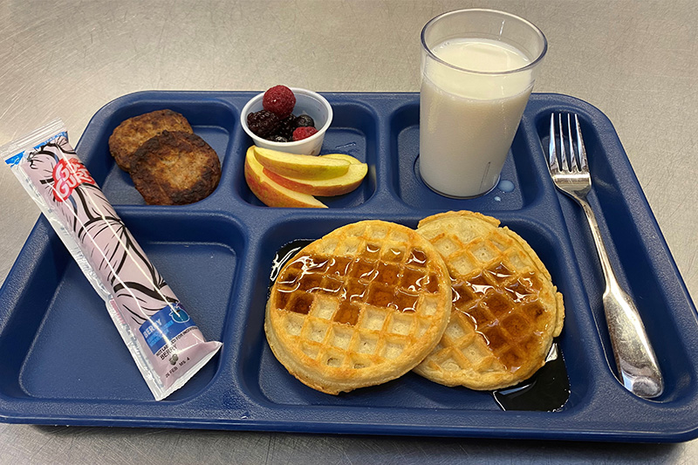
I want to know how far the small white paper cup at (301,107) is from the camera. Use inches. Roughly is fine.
Around 18 inches.
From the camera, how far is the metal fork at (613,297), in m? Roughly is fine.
About 0.35 metres.
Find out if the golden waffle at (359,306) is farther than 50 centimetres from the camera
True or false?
false
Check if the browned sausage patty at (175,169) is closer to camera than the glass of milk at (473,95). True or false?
false
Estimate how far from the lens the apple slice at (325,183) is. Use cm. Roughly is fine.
I'd estimate 41 centimetres.
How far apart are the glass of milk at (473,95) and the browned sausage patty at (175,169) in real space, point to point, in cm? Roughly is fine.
approx 19 centimetres
